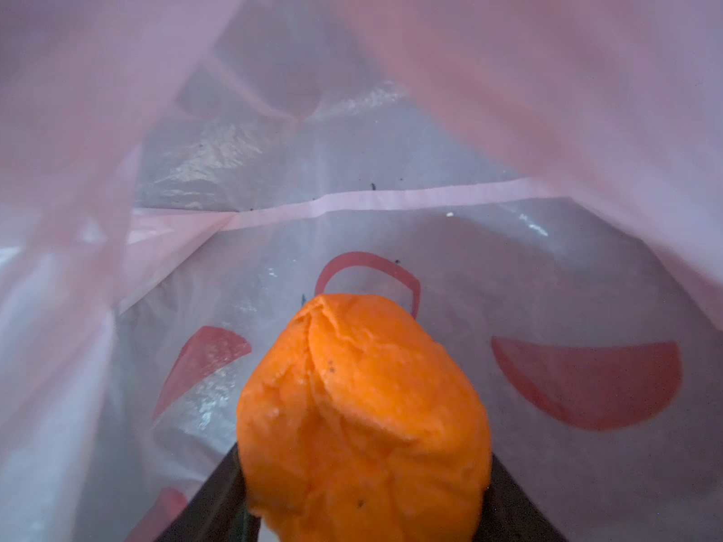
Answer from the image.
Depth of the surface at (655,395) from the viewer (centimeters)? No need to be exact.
11 cm
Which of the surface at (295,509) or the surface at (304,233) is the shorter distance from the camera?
the surface at (295,509)
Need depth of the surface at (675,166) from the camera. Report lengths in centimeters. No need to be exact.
12 cm
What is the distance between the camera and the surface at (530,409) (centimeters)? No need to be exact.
12 cm
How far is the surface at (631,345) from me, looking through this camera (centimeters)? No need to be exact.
12 cm
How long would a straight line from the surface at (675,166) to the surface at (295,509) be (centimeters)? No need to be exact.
17 cm
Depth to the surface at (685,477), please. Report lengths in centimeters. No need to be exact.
11 cm
